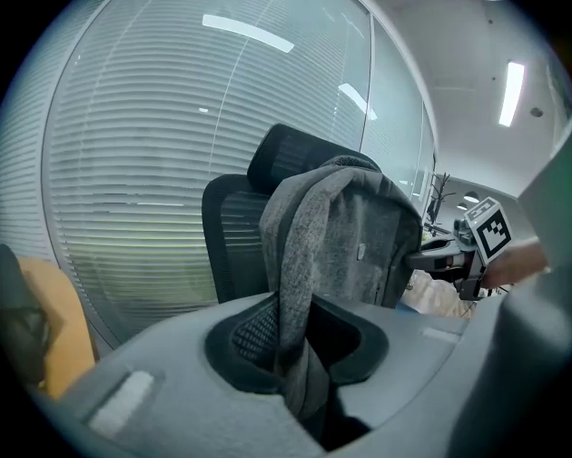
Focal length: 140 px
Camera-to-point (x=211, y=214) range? roughly 0.271 meters
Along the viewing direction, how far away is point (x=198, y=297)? roughly 0.398 meters
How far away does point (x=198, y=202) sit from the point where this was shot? roughly 0.318 meters
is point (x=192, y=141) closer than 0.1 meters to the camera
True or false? false
